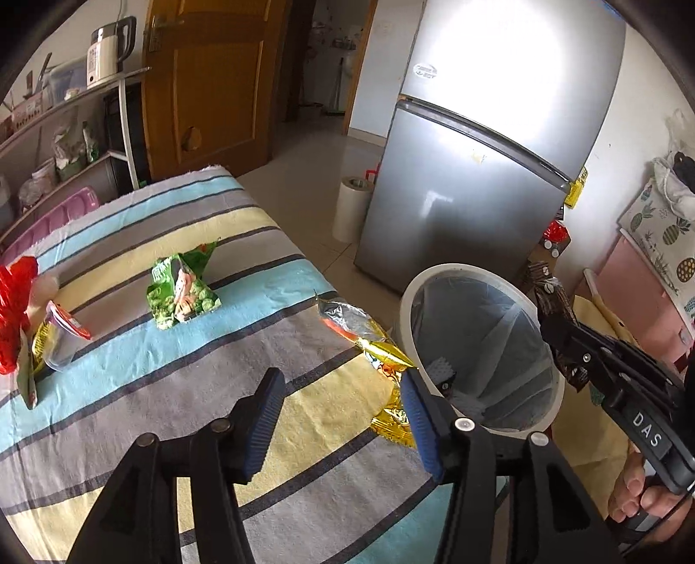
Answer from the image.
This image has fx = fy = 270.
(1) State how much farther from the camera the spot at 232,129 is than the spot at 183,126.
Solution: roughly 26.1 centimeters
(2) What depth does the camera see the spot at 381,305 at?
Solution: roughly 89.5 centimeters
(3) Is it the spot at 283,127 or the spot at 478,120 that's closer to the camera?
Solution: the spot at 478,120
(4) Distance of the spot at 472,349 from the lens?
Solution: roughly 40.3 centimeters
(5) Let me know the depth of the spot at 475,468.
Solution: roughly 5.4 centimeters
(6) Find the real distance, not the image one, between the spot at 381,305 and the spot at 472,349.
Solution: roughly 50.4 centimeters
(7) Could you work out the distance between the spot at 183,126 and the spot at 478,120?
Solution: roughly 113.9 centimeters
